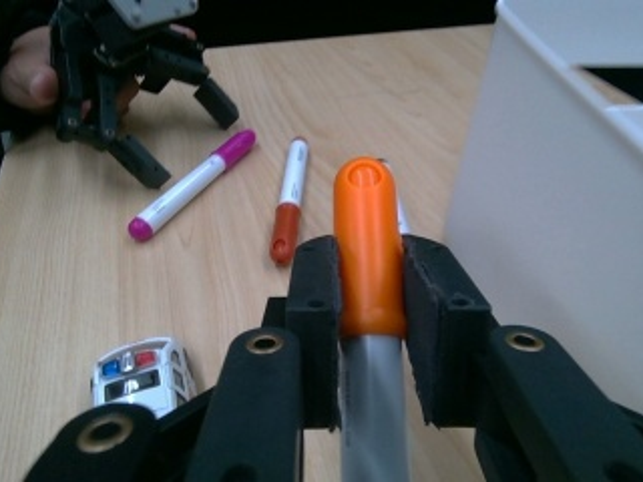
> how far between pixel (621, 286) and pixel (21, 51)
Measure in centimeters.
37.1 cm
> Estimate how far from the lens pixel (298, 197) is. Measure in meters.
0.303 m
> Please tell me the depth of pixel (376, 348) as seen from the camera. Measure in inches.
3.7 in
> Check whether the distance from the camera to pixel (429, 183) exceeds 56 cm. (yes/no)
No
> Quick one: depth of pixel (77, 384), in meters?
0.216 m
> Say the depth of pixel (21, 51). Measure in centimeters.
30.2 cm
